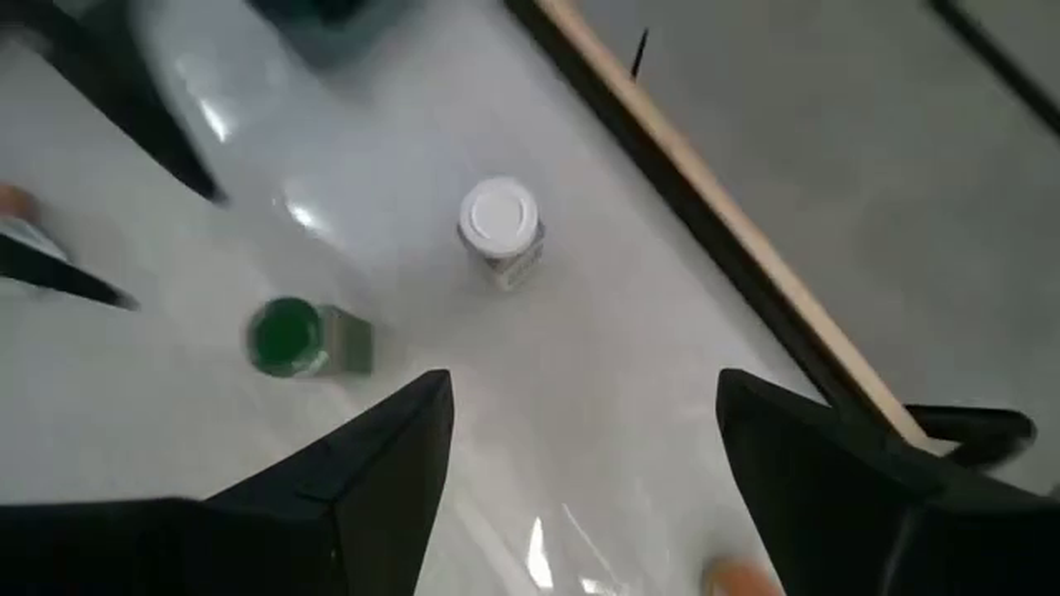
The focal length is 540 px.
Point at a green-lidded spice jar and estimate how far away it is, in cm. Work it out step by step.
Location: (307, 340)
Opposite edges: (309, 303), (309, 376)
Apparent span = 376 − 303 = 73 px
True span ≈ 4.0 cm
Depth = focal length × true span / apparent span = 540 × 4.0 / 73 = 29.6 cm
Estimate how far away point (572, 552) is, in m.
0.378
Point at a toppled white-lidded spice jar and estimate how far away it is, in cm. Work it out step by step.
Location: (502, 229)
Opposite edges: (472, 254), (535, 206)
Apparent span = √((535 − 472)² + (254 − 206)²) = 79 px
True span ≈ 4.6 cm
Depth = focal length × true span / apparent span = 540 × 4.6 / 79 = 31.4 cm
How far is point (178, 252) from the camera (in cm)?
41.2
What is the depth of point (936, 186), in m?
1.374
